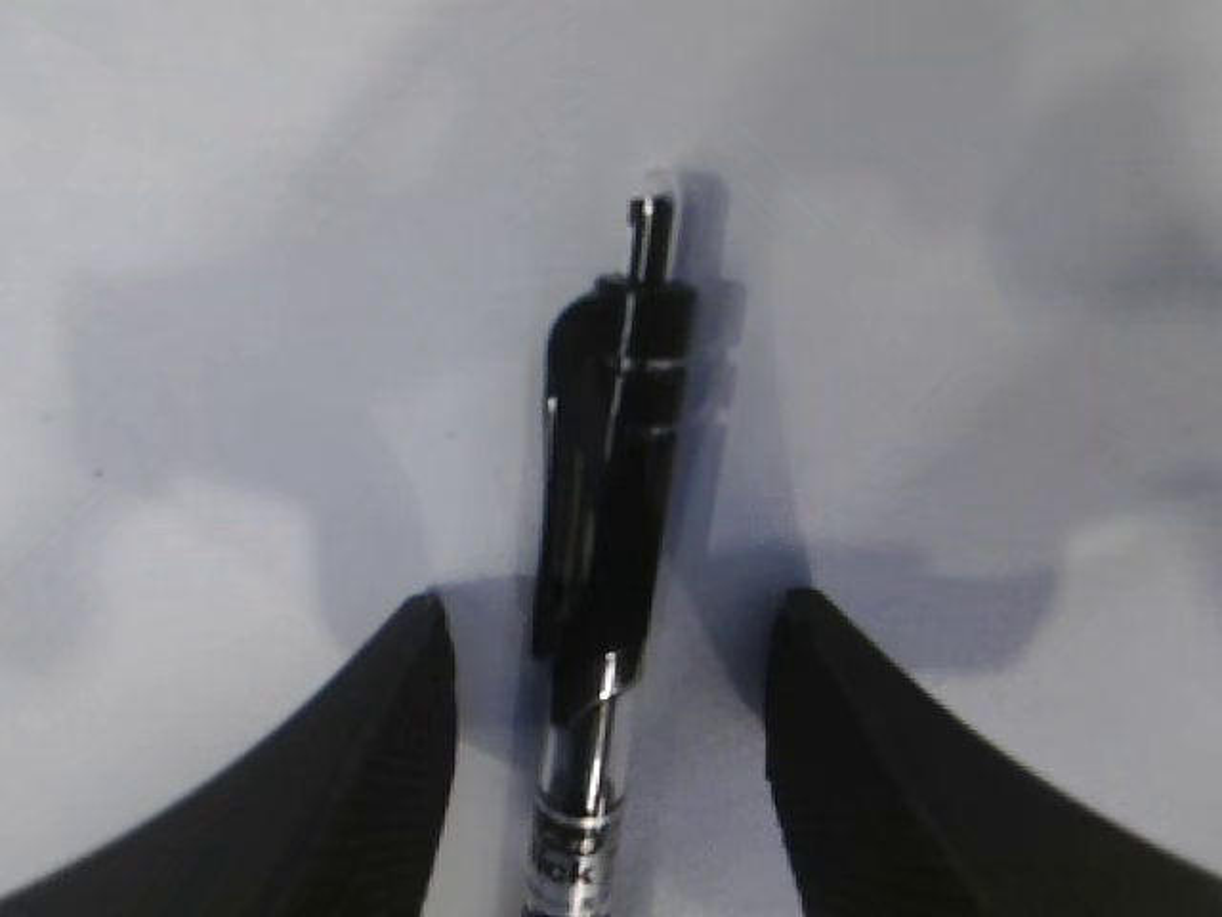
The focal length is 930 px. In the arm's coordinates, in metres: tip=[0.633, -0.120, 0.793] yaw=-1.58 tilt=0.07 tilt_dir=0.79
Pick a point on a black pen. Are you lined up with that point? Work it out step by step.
Black pen: pixel (617, 344)
Spot straight below the gripper: (605, 619)
Error right in the image ≈ 0.002 m
Error up in the image ≈ 0.039 m
Image right, in the arm's axes = (cos(yaw), sin(yaw)) = (cos(-1.58), sin(-1.58)) = (-0.009, -1.000)
Image up, in the arm's axes = (-sin(yaw), cos(yaw)) = (1.000, -0.009)
Move = error right · image right + error up · image up = 0.002 · (-0.009, -1.000) + 0.039 · (1.000, -0.009) = (0.039, -0.002) m
Goal = tip + move = (0.633, -0.120) + (0.039, -0.002) = (0.672, -0.122) m
Length of the move = √(0.039² + (-0.002)²) = 0.039 m
Lined up (within 0.02 m)? 0.039 ≥ 0.02, so no
